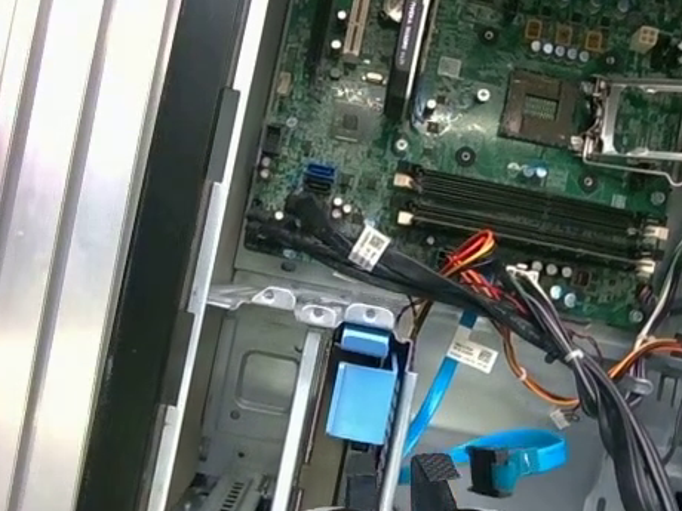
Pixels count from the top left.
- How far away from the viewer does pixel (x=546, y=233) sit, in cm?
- 33.7 cm
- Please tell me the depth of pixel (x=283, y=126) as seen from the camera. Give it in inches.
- 13.7 in
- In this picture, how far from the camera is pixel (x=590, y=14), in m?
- 0.349 m
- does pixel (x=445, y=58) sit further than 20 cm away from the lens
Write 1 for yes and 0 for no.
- 1
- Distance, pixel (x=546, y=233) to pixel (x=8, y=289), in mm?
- 330 mm
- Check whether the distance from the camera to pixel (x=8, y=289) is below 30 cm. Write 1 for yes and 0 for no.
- 0
